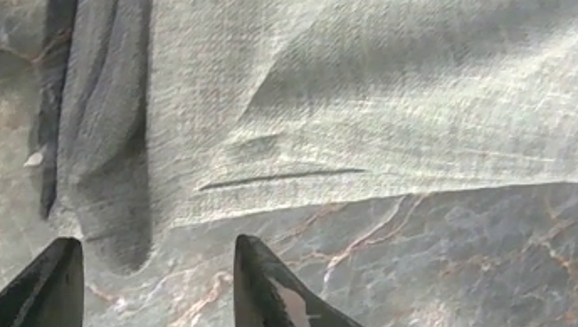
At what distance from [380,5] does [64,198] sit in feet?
0.344

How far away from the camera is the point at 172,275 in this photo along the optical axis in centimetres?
21.6

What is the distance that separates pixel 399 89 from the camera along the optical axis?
21.7 centimetres

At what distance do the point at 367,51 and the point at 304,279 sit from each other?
8.5cm

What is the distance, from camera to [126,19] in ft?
0.525

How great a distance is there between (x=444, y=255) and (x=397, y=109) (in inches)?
3.56

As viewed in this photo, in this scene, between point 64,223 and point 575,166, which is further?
point 575,166

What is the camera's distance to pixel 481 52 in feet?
0.769

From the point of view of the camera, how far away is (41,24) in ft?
0.511

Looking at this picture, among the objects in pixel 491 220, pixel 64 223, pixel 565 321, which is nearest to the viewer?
pixel 64 223

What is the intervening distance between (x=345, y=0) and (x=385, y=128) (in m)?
0.050

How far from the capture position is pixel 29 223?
17.8 centimetres

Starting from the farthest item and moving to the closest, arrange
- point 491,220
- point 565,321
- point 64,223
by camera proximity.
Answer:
point 565,321
point 491,220
point 64,223

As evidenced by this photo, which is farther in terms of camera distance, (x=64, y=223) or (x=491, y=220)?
(x=491, y=220)

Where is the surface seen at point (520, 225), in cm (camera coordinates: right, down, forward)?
(9.4, 2.6, 32.5)

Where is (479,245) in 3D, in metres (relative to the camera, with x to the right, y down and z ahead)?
(0.075, 0.033, 0.312)

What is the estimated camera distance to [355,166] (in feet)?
0.769

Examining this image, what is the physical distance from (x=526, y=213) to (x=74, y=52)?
221mm

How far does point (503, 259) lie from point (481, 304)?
0.024 metres

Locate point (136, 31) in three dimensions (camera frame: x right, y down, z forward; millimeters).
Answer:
(-34, -30, 160)

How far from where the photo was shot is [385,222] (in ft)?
0.879

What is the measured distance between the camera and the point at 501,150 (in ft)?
0.921
